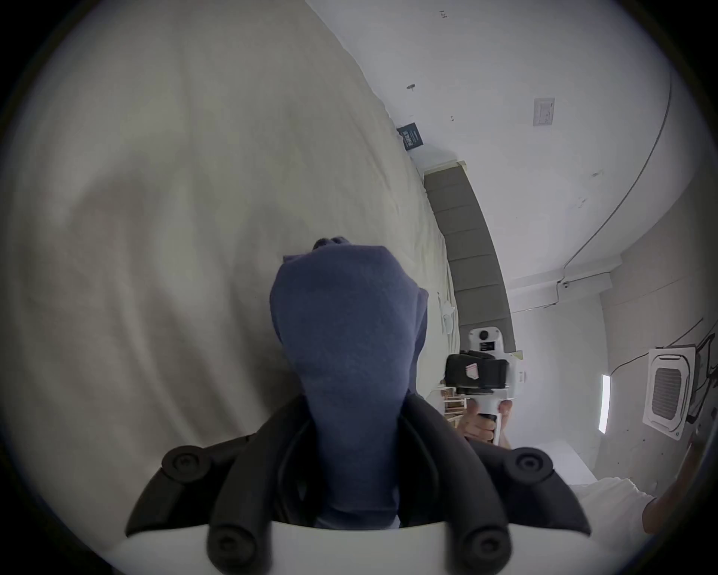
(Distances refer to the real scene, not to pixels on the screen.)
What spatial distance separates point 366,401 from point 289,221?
11.6cm

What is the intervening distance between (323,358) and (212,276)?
0.196 feet

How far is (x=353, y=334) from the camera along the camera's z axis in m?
0.067

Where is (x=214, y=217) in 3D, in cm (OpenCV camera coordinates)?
(-6.7, -3.3, 8.0)

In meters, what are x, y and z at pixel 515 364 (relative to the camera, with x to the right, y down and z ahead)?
(0.206, 0.100, 0.221)

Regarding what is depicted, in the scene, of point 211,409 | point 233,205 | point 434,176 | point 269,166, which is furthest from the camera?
point 434,176

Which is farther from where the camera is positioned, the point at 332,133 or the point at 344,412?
the point at 332,133

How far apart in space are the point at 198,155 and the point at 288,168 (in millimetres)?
74

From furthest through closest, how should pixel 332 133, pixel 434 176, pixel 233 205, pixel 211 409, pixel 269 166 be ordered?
1. pixel 434 176
2. pixel 332 133
3. pixel 269 166
4. pixel 233 205
5. pixel 211 409

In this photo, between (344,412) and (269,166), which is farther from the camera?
(269,166)

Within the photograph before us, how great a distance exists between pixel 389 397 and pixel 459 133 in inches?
55.80

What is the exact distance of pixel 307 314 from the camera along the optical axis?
0.220 feet

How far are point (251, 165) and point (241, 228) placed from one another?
0.141ft

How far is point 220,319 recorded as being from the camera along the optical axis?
0.257ft

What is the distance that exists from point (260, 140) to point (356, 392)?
154 mm

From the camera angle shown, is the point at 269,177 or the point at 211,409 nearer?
the point at 211,409

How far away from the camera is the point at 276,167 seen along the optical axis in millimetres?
123

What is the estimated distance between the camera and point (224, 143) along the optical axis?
0.271 feet

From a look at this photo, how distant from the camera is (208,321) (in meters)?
0.073

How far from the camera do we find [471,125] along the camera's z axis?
0.876 m

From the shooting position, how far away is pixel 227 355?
0.078m

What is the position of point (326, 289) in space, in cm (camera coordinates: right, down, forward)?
(-1.1, 0.0, 6.7)

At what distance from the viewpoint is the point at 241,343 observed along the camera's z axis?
3.37 inches
